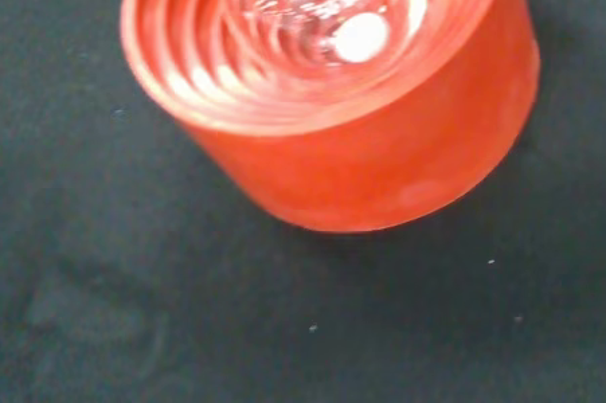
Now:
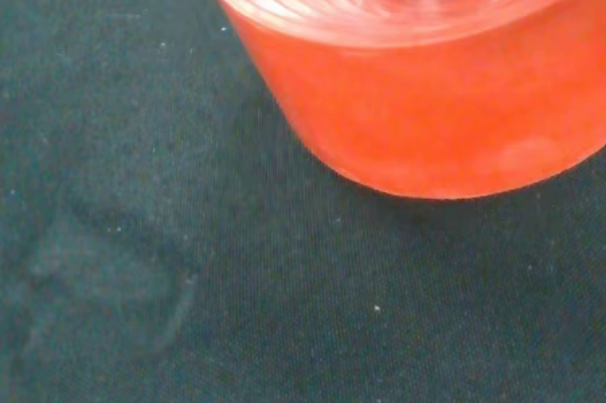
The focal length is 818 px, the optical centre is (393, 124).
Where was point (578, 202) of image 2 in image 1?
[467, 224]
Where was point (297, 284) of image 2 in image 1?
[249, 313]
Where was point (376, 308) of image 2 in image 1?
[313, 328]
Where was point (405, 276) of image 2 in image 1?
[334, 298]
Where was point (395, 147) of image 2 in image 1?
[314, 199]
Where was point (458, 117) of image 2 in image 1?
[358, 175]
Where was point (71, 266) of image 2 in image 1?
[64, 315]
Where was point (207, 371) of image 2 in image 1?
[183, 392]
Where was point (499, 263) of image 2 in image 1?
[407, 281]
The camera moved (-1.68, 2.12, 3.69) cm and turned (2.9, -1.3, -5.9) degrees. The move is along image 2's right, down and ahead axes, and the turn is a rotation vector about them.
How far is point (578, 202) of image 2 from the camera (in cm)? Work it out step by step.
Same point in image 1: (467, 224)
Lens distortion: small
Without the rotation = (467, 224) rotated by (-2.9, 1.3, 5.9) degrees = (473, 275)
Shift in x = 473 − 578 = -105 px
Pixels from centre = 473 − 393 = 80 px
Depth = (focal length × move right − pixels from centre × move ahead) / shift = (818 × (-1.68) − 80 × 3.69) / (-105) = (-1374.24 − 295.2) / (-105) = -1669.44 / (-105) = 15.9 cm
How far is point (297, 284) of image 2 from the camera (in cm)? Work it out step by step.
Same point in image 1: (249, 313)
Lens distortion: small
Without the rotation = (249, 313) rotated by (-2.9, 1.3, 5.9) degrees = (245, 341)
Shift in y = 341 − 284 = 57 px
Pixels from centre = 341 − 124 = 217 px
Depth = (focal length × move down − pixels from centre × move ahead) / shift = (818 × 2.12 − 217 × 3.69) / 57 = (1734.16 − 800.73) / 57 = 933.43 / 57 = 16.4 cm
